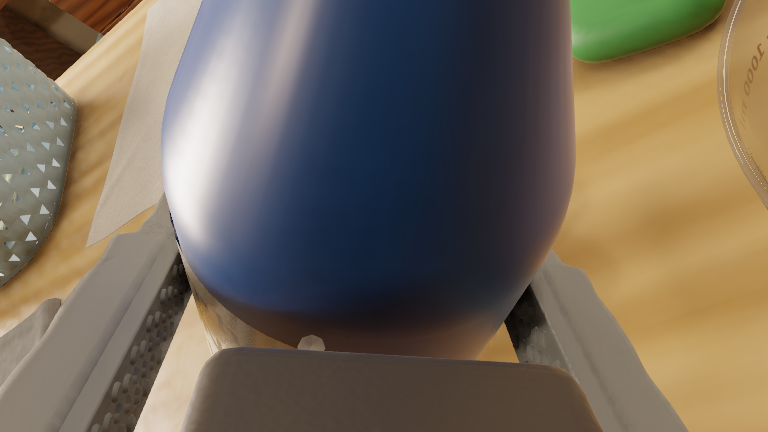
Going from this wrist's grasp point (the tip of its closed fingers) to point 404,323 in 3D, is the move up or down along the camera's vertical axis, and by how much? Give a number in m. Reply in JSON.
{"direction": "down", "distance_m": 0.017}

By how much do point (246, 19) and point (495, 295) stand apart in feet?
0.171

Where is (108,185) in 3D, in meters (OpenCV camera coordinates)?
(-0.296, -0.033, 0.662)

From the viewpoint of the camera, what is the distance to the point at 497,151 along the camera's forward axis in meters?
0.076

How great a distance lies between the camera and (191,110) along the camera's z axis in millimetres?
84

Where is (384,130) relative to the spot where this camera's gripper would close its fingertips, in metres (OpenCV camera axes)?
(0.008, -0.008, -0.098)

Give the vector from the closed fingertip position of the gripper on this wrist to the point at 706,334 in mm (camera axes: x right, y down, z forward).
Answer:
(140, 50, 83)

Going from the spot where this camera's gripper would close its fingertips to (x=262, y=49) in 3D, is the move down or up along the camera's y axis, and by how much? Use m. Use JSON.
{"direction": "up", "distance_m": 0.018}

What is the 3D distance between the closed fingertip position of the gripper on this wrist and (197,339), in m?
0.334

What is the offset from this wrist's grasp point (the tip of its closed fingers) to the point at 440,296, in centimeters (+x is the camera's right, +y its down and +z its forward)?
(1.6, 1.3, -8.2)

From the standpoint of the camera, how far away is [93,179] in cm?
69.5

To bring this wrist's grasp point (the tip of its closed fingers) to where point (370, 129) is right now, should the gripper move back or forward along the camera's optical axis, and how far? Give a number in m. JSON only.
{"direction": "back", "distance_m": 0.098}

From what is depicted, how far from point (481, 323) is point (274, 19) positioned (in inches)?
2.27

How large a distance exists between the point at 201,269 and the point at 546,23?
6.3 cm

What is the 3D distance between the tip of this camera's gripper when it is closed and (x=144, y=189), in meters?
0.496

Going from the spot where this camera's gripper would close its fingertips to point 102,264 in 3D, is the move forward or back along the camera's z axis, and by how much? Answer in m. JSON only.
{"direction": "back", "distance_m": 0.053}

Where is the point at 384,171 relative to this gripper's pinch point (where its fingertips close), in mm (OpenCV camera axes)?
(8, -4, -95)

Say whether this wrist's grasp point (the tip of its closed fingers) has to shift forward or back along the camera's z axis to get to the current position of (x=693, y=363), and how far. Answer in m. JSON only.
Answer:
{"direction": "forward", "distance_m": 0.082}

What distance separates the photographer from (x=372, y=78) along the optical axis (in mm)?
67

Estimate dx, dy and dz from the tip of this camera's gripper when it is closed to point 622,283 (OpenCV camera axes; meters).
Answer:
(0.117, 0.032, 0.113)
